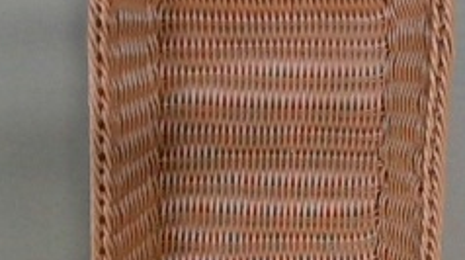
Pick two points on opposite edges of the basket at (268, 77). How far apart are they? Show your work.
True size ≈ 24.3 cm
Edge pixels: (92, 175), (442, 175)
Apparent size = 442 − 92 = 350 px
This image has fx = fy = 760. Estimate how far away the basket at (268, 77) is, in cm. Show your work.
Distance = focal length × true size / apparent size = 760 × 24.3 / 350 = 52.8 cm
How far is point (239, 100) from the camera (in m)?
0.573
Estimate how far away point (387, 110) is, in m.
0.574
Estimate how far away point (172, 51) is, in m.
0.566
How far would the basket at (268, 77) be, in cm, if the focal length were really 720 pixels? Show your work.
Distance = focal length × true size / apparent size = 720 × 24.3 / 350 = 50.0 cm
